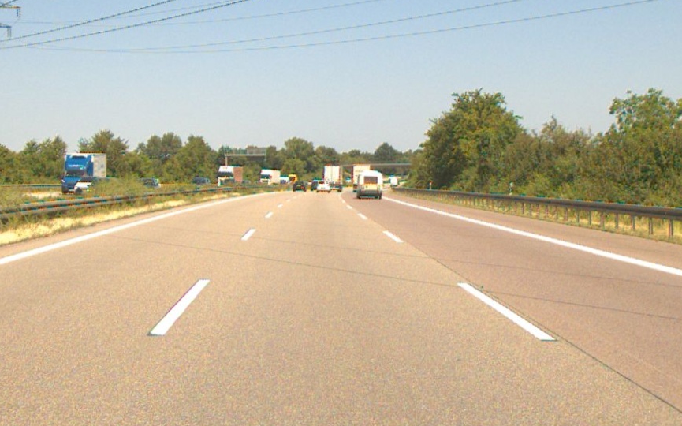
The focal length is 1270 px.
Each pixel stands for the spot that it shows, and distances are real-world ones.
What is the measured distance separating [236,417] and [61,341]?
157 inches

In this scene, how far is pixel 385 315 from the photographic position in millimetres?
14324

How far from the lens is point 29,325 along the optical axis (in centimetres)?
1305

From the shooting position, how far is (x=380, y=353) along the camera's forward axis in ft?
36.5

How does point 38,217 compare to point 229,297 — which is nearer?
point 229,297

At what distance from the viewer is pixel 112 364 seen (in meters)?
10.3

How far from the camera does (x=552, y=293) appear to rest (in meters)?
17.0

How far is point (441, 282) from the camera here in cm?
1866

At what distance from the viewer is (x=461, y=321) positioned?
543 inches

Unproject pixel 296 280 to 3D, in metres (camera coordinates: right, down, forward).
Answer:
(-0.67, 0.96, 19.10)

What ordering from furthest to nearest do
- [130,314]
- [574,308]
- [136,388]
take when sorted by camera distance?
[574,308], [130,314], [136,388]

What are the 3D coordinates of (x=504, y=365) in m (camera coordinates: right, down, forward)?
(1.34, 1.19, 10.52)

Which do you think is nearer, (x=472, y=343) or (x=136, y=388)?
(x=136, y=388)

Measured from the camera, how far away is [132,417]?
818 centimetres

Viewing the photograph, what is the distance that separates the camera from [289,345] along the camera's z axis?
38.2 feet

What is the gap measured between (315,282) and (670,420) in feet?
35.0

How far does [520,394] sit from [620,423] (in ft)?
3.72

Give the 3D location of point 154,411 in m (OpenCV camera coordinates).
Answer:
(-1.22, 1.24, 8.38)

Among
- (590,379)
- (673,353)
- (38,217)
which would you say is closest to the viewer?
(590,379)

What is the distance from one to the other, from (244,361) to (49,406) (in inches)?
91.8

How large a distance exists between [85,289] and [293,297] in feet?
9.64

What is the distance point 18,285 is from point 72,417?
389 inches

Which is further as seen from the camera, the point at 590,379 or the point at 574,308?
the point at 574,308
